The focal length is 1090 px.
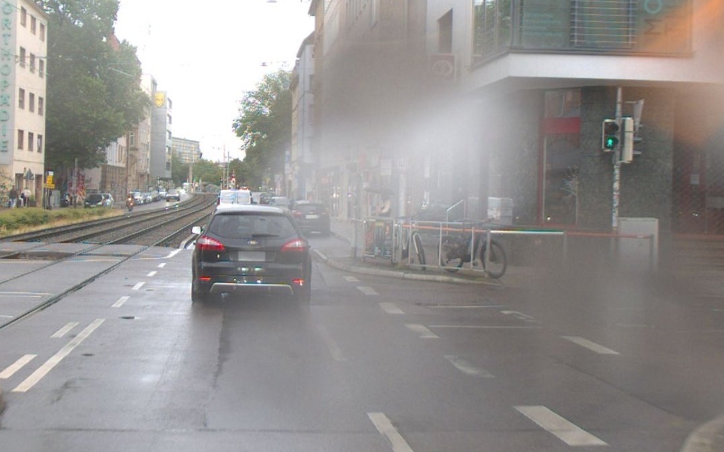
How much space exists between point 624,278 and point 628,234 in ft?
4.05

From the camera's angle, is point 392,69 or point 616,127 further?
point 392,69

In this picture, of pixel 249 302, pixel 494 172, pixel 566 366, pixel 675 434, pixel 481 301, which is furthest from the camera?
pixel 494 172

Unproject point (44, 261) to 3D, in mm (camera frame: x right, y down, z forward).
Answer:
(-7294, 785, 24716)

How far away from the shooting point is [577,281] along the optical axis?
2187 cm

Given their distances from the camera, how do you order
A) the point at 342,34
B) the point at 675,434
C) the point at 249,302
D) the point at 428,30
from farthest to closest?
the point at 342,34, the point at 428,30, the point at 249,302, the point at 675,434

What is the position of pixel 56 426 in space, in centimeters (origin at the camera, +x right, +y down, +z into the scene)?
(-213, 134, 754)

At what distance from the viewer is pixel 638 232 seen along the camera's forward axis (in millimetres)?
23359

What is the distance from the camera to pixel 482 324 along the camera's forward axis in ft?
47.8

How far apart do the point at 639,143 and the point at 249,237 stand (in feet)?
37.4

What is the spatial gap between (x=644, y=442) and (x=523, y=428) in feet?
2.61

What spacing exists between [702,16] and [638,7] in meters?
1.29

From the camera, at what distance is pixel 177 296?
17.5 m

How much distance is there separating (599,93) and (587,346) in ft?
39.5

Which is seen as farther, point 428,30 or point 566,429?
point 428,30

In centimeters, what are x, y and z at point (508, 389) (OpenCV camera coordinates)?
(125, 134, 957)

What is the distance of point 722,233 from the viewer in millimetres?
24657

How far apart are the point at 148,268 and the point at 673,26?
12.0m

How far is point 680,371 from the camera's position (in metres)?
10.8

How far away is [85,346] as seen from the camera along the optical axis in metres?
11.5

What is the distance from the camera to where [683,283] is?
21.3 metres

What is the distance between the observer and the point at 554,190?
1116 inches
